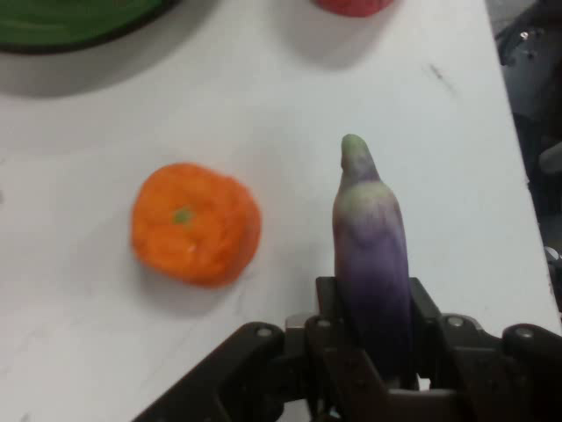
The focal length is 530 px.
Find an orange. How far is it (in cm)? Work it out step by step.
Pixel: (196, 223)
Opposite edges: (134, 203), (257, 246)
Size in pixels = √((257 - 134)² + (246 - 203)²) = 130 px
Real size ≈ 6.0 cm
Distance = focal length · real size / size in pixels = 530 · 6.0 / 130 = 24.5 cm
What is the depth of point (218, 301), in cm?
27.7
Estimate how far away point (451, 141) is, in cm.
27.9
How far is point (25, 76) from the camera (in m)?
0.292
